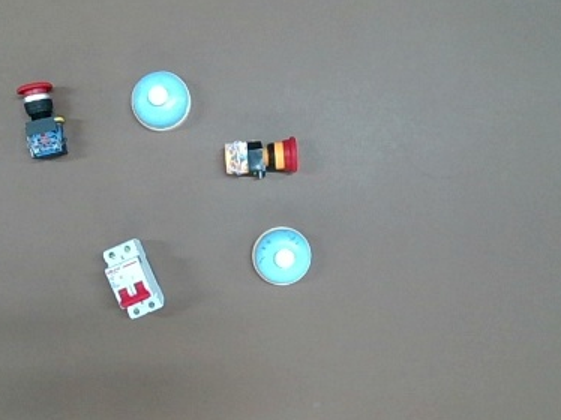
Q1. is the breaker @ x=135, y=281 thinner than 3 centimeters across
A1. no

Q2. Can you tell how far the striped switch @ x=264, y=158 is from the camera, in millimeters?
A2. approx. 617 millimeters

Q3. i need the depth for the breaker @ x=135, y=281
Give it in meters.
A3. approx. 0.584 meters

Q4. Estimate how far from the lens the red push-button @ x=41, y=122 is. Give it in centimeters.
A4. approx. 61.2 centimeters

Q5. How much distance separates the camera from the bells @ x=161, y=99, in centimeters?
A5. approx. 60.6 centimeters

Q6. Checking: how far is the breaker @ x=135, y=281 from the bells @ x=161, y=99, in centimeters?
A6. approx. 19.0 centimeters

